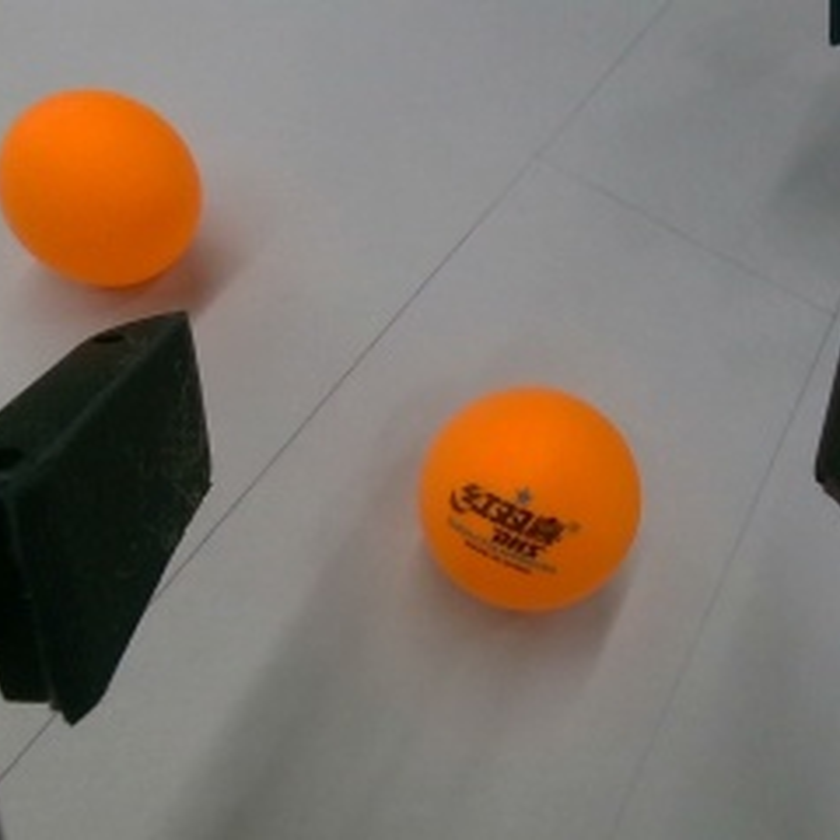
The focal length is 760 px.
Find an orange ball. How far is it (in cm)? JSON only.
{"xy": [96, 169], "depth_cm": 14.6}
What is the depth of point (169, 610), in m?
0.140
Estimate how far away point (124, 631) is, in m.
0.079
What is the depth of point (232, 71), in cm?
21.8
